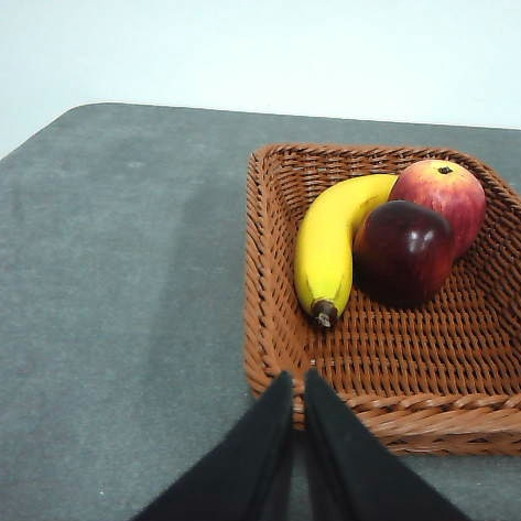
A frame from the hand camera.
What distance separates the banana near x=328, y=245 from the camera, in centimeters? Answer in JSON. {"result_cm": 31.1}
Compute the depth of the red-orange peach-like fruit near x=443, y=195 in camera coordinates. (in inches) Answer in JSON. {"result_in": 13.2}
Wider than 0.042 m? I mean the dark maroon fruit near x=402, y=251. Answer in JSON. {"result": true}
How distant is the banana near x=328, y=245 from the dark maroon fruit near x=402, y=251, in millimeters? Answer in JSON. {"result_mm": 45}
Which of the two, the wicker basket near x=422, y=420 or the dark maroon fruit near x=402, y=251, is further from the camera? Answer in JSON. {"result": "dark maroon fruit"}
